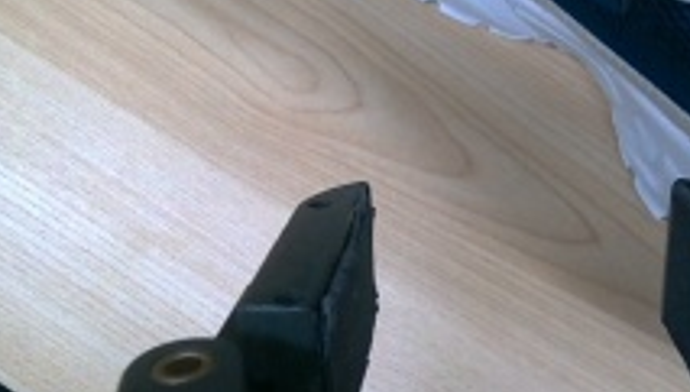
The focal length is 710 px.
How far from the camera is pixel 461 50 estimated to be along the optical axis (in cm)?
19.9

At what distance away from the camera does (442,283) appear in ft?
0.634

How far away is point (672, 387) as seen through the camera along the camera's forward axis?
0.587 ft

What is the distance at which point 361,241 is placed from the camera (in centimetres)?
9.3

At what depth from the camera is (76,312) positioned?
0.212m

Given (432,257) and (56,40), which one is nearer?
(432,257)

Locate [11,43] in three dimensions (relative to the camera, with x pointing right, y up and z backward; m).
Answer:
(-0.096, 0.045, -0.224)

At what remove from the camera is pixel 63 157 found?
0.712 feet

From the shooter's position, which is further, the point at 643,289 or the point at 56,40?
the point at 56,40

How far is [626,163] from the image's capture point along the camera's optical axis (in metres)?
0.184

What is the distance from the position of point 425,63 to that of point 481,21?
0.064 feet

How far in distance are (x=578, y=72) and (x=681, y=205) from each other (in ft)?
0.362

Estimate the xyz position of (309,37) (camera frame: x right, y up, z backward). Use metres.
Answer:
(-0.009, 0.046, -0.207)

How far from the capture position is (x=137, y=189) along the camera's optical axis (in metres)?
0.212

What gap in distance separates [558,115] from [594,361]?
69 millimetres

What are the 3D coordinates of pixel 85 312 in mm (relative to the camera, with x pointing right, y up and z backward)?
(-71, -32, -211)

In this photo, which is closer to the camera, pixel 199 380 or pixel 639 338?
pixel 199 380

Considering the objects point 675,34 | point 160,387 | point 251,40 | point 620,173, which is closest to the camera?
point 160,387

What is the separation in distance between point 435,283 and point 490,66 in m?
0.063

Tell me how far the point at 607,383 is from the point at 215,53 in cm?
14.5

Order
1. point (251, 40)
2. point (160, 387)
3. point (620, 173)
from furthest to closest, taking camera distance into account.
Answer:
point (251, 40) → point (620, 173) → point (160, 387)

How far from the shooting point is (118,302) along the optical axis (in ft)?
0.688

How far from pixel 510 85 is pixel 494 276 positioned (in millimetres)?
54
